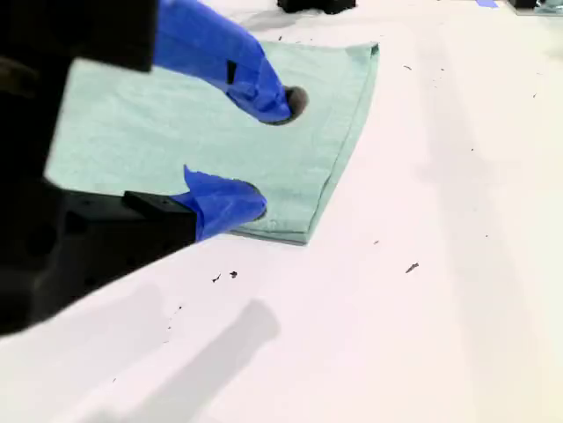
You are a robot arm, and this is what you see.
- pixel (367, 146) depth (from camera): 311mm.
- more distant of pixel (461, 340) / pixel (386, 218): Pixel (386, 218).
- pixel (431, 405) distance to camera: 175mm.
- viewer distance to pixel (402, 280): 224mm.
- pixel (306, 374) observed depth: 189mm.
- pixel (37, 382) depth: 195mm.
